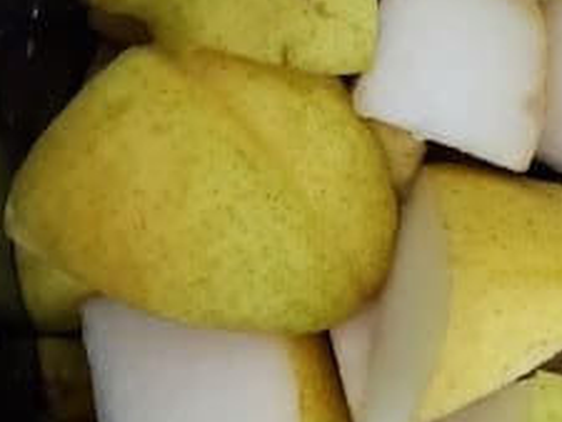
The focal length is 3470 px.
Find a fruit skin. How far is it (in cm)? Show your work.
Location: (211, 196)
Opposite edges: (26, 161), (395, 225)
Size in the image = sqrt((395 - 26)^2 + (225 - 161)^2) = 375 px
Physical size ≈ 4.6 cm
Depth = focal length * physical size / size in the image = 3470 * 4.6 / 375 = 42.6 cm
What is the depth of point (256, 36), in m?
0.428
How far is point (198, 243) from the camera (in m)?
0.425
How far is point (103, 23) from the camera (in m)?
0.442
